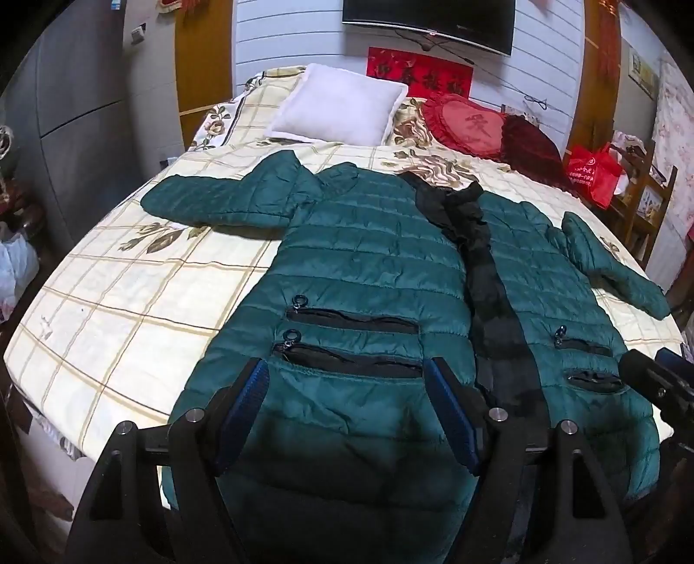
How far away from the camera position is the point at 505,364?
19.0 cm

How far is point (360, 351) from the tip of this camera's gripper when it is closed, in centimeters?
7.0

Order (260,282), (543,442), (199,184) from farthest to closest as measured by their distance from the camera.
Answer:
(199,184)
(260,282)
(543,442)

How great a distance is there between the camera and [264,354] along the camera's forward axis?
0.19m

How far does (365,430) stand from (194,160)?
733 mm

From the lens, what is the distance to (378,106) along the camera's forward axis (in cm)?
74.8

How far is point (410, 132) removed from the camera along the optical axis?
933mm

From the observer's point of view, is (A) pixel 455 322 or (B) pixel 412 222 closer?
(A) pixel 455 322

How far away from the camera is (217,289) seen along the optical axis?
0.914 feet

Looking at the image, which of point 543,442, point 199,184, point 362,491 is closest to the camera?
point 543,442

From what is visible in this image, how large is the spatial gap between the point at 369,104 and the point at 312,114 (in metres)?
0.19

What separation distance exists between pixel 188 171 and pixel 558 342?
78.1 centimetres

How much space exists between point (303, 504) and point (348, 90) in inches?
39.79

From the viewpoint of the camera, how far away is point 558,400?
156 millimetres

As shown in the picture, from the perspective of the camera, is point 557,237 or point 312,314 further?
point 557,237

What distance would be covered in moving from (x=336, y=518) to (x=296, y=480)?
0.107 ft

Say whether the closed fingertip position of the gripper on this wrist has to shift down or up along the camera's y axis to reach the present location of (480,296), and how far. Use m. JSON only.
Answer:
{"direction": "up", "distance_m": 0.030}

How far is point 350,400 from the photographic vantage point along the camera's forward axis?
163 mm

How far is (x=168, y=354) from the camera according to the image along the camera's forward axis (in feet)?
0.70

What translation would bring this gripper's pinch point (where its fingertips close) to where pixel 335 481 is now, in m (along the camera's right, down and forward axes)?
(-0.007, 0.075, -0.006)

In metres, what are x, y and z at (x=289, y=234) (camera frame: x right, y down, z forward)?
(-0.071, -0.070, 0.316)

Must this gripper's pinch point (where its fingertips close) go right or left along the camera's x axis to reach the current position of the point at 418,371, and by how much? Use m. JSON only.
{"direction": "right", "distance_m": 0.052}

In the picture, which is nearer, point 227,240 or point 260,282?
point 260,282

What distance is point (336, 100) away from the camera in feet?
2.36

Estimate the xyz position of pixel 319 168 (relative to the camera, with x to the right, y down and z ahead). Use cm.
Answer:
(-6.2, -27.7, 55.9)

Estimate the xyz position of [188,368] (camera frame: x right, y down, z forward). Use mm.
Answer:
(-146, 71, 206)

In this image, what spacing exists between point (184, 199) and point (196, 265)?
19.6 centimetres
